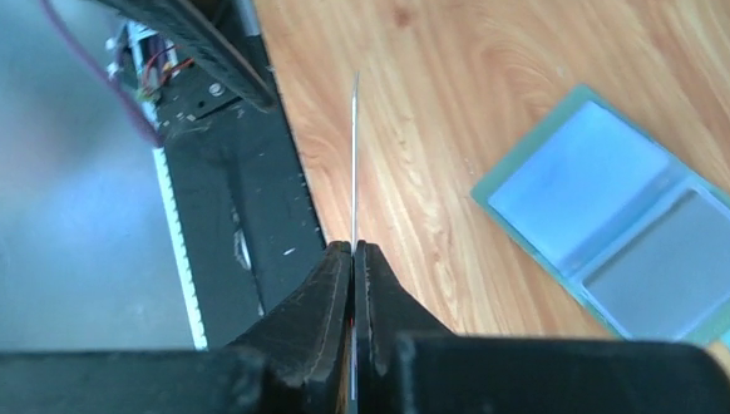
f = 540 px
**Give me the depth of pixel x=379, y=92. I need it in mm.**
409 millimetres

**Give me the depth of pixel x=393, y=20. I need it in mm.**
414 millimetres

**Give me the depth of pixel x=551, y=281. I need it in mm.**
346 millimetres

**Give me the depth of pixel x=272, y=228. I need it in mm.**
419 millimetres

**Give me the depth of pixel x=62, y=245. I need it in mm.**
495 millimetres

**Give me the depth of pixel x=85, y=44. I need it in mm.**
527 millimetres

